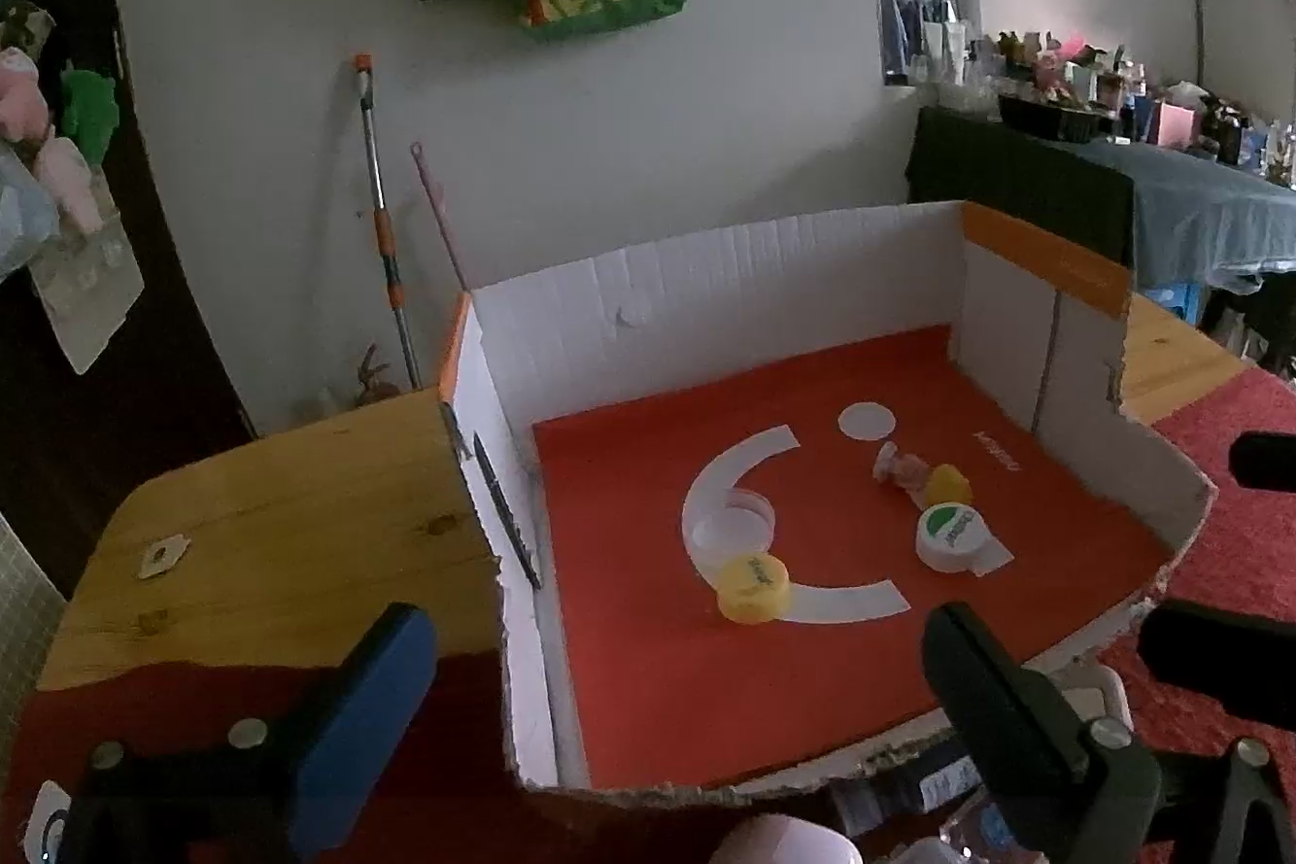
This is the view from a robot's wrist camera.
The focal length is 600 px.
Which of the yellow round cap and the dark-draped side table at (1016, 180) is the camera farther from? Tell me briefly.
That would be the dark-draped side table.
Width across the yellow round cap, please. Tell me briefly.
Somewhere near 0.030 metres.
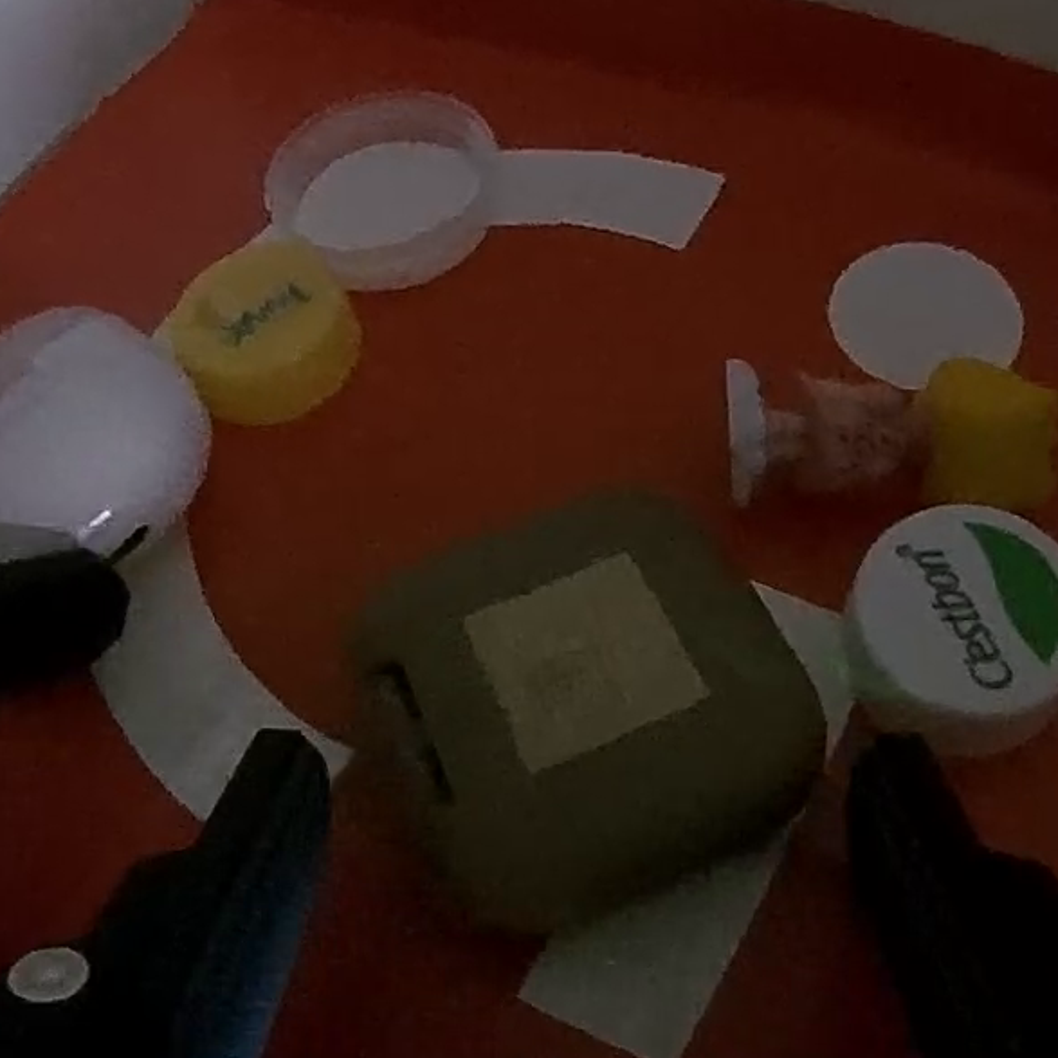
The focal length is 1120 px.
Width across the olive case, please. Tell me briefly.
Somewhere near 0.048 metres.
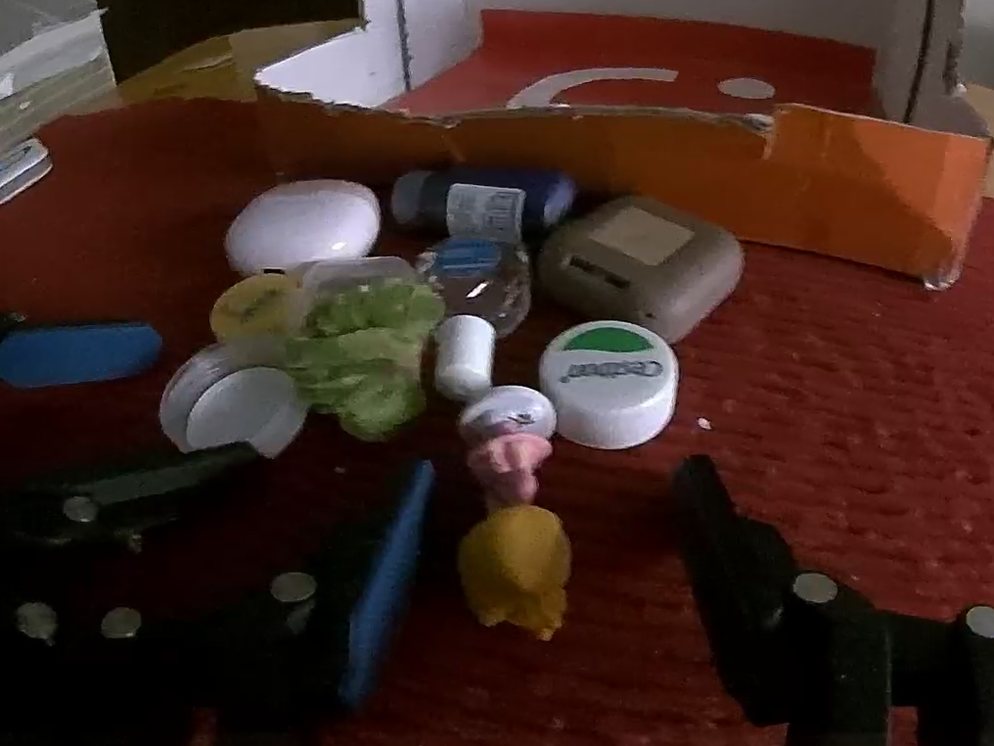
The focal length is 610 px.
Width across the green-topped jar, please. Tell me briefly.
Somewhere near 0.031 metres.
